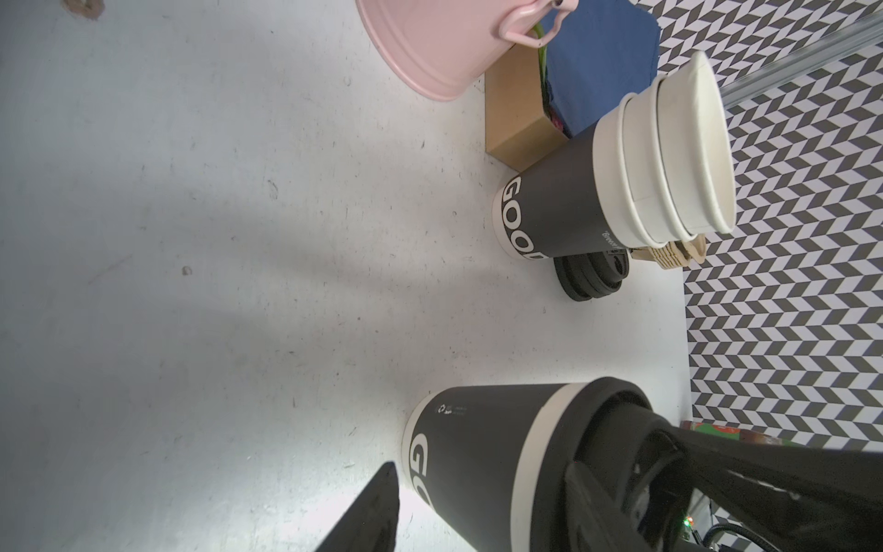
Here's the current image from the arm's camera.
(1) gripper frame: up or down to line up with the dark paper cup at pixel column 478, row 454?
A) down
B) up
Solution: A
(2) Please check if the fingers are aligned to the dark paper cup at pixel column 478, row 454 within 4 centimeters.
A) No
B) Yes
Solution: B
